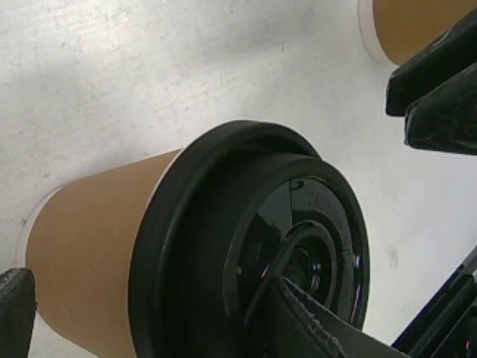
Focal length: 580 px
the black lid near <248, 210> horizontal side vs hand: right
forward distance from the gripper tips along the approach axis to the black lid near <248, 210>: 0.7 cm
